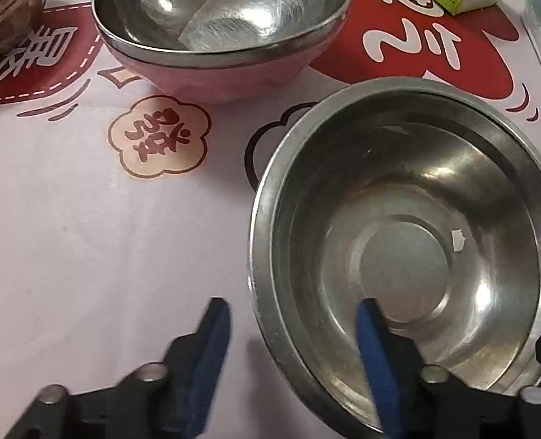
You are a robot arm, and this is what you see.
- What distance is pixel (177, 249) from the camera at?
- approx. 156 millimetres
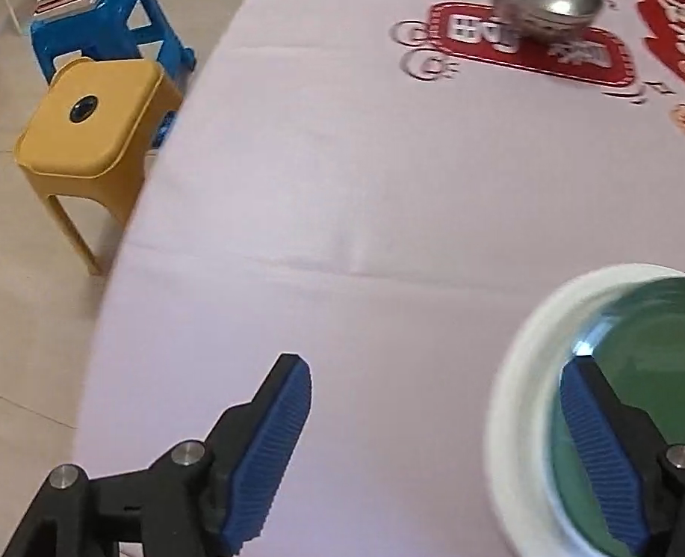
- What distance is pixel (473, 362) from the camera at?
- approx. 265 millimetres
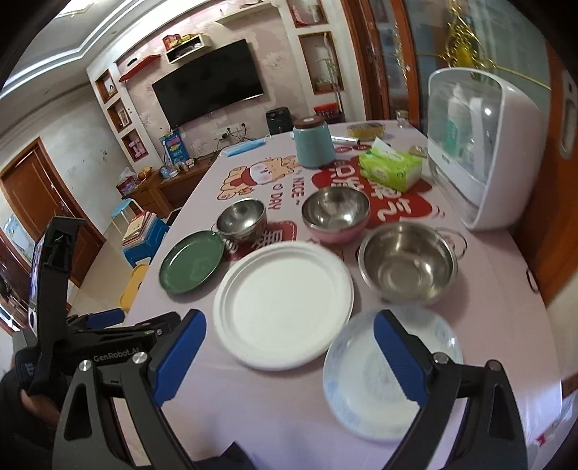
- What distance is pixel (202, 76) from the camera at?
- approx. 1521 millimetres
